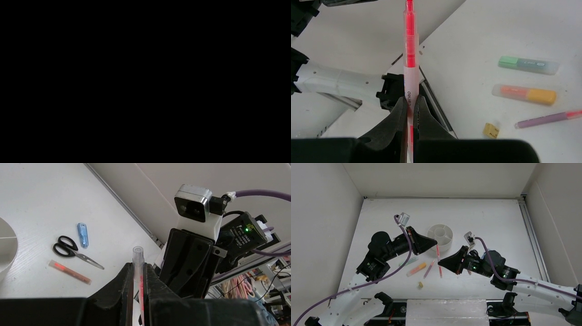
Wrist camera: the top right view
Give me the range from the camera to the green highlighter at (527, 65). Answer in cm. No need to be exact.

40 centimeters

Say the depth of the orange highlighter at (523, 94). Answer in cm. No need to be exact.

38 centimeters

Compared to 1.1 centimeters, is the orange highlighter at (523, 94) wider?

yes

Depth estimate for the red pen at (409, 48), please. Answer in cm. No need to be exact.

12 centimeters

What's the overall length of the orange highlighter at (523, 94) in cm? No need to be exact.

12 centimeters

